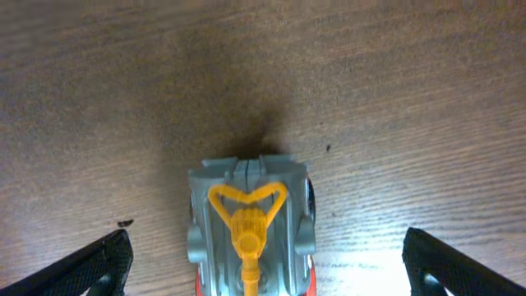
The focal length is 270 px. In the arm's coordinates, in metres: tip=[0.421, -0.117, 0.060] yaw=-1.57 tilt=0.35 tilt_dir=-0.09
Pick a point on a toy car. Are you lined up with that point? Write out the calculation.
Toy car: pixel (252, 245)
Going straight down, the gripper lands at: (260, 244)
Gap right in the image ~ -0.003 m
Gap up in the image ~ 0.005 m
Image right, in the arm's axes = (cos(yaw), sin(yaw)) = (cos(-1.57), sin(-1.57)) = (0.001, -1.000)
Image up, in the arm's axes = (-sin(yaw), cos(yaw)) = (1.000, 0.001)
Move = gap right * image right + gap up * image up = -0.003 * (0.001, -1.000) + 0.005 * (1.000, 0.001) = (0.005, 0.003) m
Target = tip + move = (0.421, -0.117) + (0.005, 0.003) = (0.426, -0.114) m
Distance to move = sqrt(0.005**2 + 0.003**2) = 0.006 m
Lined up (within 0.02 m)? 0.006 < 0.02, so yes
